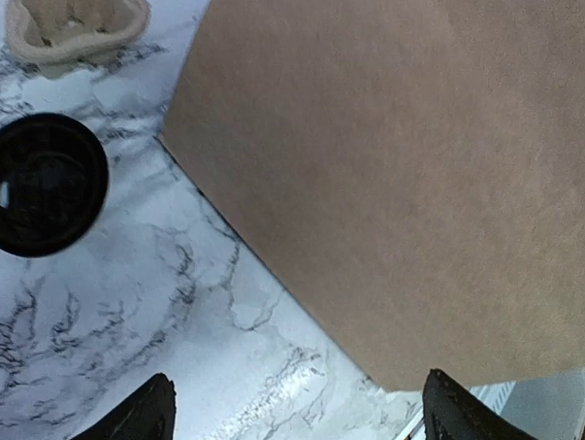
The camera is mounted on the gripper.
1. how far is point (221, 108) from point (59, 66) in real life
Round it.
About 16 cm.
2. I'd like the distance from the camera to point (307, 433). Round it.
Around 20 cm.
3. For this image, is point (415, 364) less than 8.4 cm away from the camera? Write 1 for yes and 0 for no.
0
